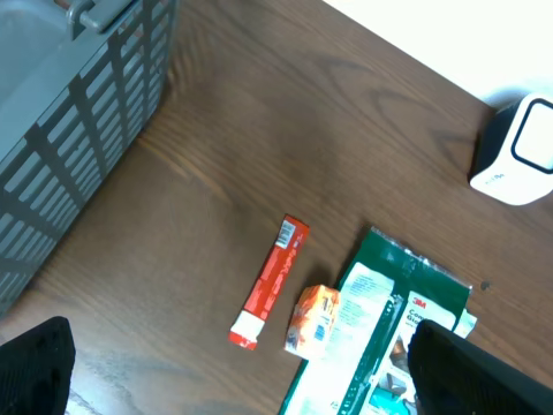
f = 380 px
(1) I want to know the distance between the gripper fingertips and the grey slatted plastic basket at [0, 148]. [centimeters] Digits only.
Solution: 16.2
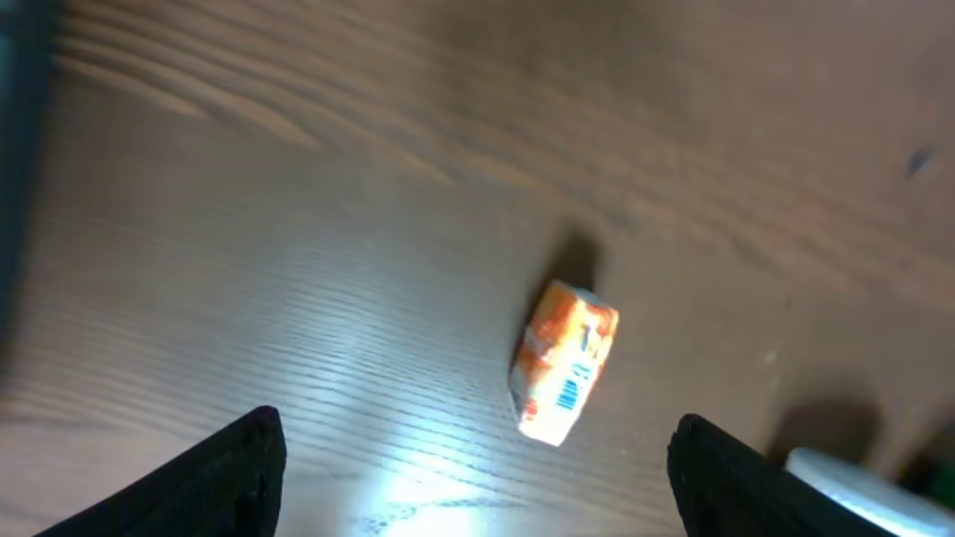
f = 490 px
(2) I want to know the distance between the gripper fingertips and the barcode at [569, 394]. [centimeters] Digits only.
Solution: 15.2
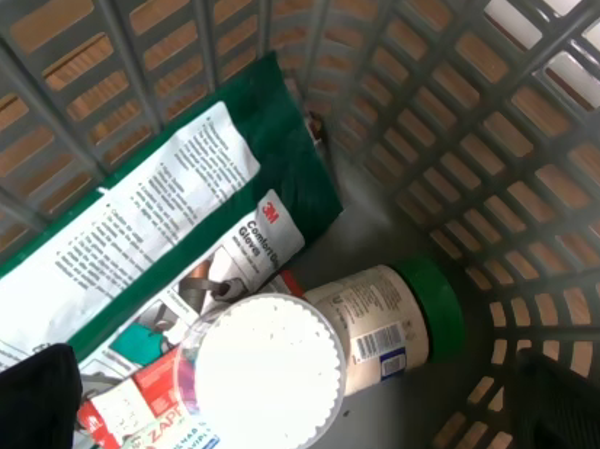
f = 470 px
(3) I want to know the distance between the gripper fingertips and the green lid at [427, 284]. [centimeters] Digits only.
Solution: 21.0
